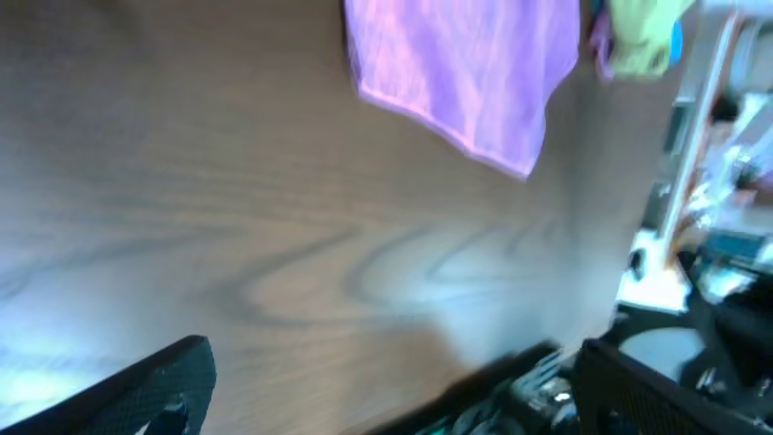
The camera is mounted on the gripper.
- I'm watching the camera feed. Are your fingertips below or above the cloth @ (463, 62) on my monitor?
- Below
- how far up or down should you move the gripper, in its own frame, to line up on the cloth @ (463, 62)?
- Up 46 millimetres
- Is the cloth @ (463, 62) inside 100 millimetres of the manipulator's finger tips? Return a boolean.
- False
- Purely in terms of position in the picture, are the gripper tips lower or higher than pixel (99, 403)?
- Higher
